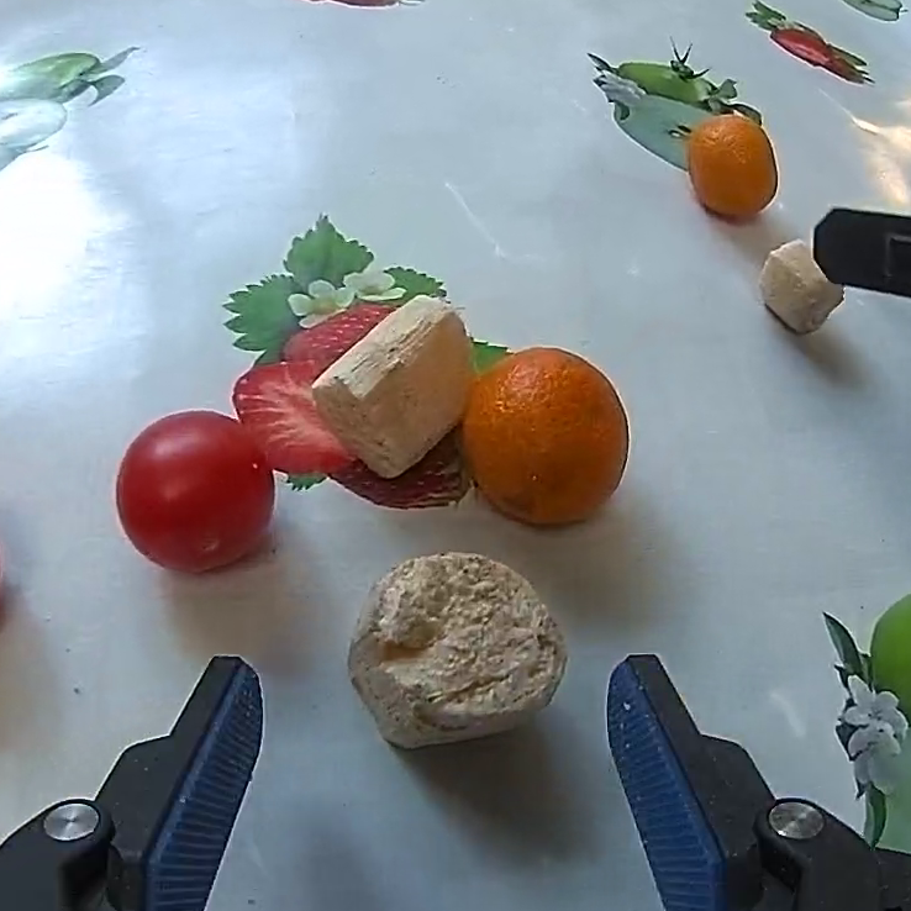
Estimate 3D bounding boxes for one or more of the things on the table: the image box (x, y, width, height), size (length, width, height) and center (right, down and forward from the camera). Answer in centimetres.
- red tomato: [116, 411, 158, 162]; [3.0, 2.6, 2.7]; [-5.1, 1.1, 14.5] cm

